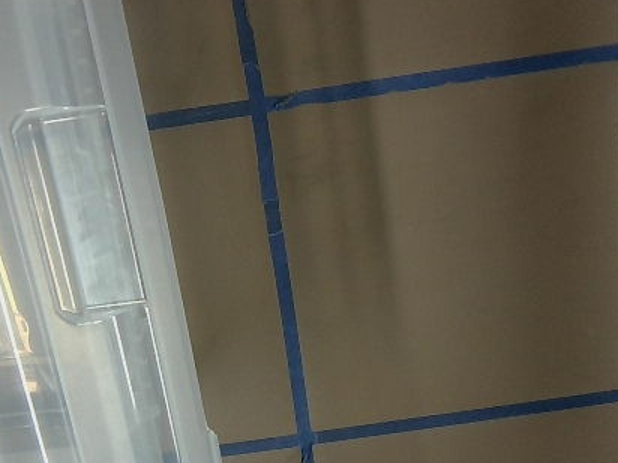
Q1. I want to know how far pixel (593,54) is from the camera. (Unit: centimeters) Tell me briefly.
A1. Close to 45.3 cm.

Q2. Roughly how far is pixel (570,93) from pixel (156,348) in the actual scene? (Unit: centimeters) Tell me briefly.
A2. I'd say 31.2 cm.

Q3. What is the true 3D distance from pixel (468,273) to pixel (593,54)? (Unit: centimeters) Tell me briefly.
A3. About 15.8 cm apart.

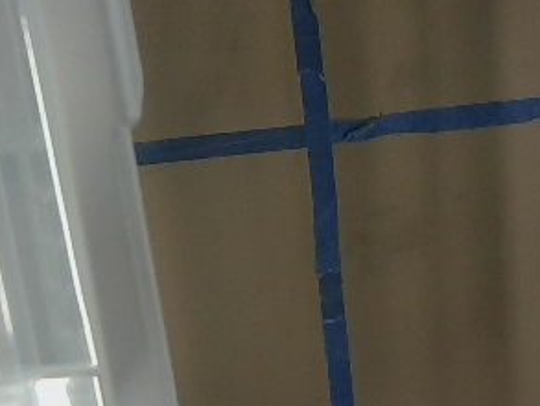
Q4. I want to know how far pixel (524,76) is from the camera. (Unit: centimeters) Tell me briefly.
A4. Close to 33.6 cm.

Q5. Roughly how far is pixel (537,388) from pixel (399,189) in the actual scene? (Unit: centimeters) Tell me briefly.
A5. I'd say 11.4 cm.

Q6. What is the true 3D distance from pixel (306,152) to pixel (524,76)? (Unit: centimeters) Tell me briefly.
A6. About 8.9 cm apart.

